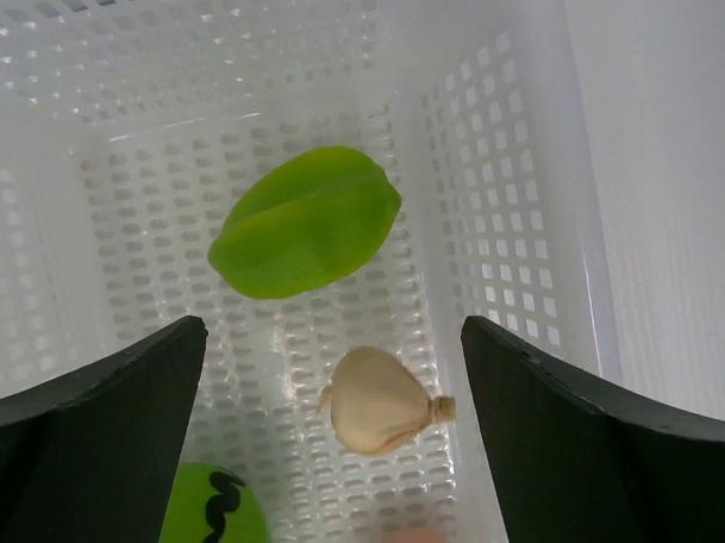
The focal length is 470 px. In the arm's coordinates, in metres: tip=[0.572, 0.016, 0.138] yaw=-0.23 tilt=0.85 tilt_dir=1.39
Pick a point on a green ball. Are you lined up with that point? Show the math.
Green ball: at (213, 507)
Spot straight below the gripper: (344, 295)
Offset right in the picture ~ -0.056 m
Offset up in the picture ~ -0.094 m
Picture right, in the arm's axes = (cos(yaw), sin(yaw)) = (cos(-0.23), sin(-0.23)) = (0.974, -0.228)
Picture up, in the arm's axes = (-sin(yaw), cos(yaw)) = (0.228, 0.974)
Move = offset right * picture right + offset up * picture up = -0.056 * (0.974, -0.228) + (-0.094) * (0.228, 0.974) = (-0.076, -0.079) m
New position = tip + move = (0.572, 0.016) + (-0.076, -0.079) = (0.496, -0.063) m
Distance to move = sqrt((-0.076)**2 + (-0.079)**2) = 0.110 m
Lined up (within 0.02 m)? 0.110 >= 0.02, so no
